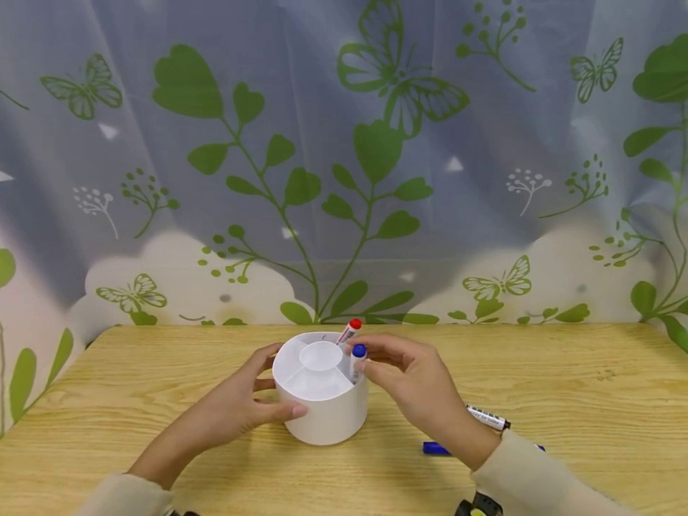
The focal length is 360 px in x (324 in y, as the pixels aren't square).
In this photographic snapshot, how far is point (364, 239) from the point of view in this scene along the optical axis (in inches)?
20.82

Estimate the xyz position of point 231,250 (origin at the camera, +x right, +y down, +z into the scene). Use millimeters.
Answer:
(-170, -13, 558)

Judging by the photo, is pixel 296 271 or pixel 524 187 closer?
pixel 524 187

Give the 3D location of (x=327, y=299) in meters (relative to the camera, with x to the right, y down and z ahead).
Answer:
(-0.027, 0.077, 0.615)

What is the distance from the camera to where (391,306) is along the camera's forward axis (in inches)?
24.67

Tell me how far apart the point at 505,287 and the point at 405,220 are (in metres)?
0.218

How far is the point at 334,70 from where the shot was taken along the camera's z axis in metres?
0.401

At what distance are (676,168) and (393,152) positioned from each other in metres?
0.387

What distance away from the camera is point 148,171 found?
496 mm

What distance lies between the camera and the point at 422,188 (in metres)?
0.482

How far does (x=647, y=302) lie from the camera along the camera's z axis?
0.604 meters

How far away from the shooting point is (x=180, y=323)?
66.6 centimetres

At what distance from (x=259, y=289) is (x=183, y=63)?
0.359 meters

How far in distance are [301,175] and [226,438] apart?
344mm

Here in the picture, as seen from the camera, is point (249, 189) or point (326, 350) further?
point (249, 189)

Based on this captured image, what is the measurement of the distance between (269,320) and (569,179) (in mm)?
529

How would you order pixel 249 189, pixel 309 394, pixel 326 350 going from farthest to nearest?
pixel 249 189 → pixel 326 350 → pixel 309 394

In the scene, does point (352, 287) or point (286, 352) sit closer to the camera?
point (286, 352)

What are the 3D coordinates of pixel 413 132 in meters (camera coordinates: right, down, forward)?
(0.089, -0.178, 0.456)

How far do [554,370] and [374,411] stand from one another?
0.291m

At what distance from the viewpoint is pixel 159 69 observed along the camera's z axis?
422 millimetres

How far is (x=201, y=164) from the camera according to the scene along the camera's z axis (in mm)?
481

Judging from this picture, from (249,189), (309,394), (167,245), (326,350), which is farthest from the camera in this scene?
(167,245)
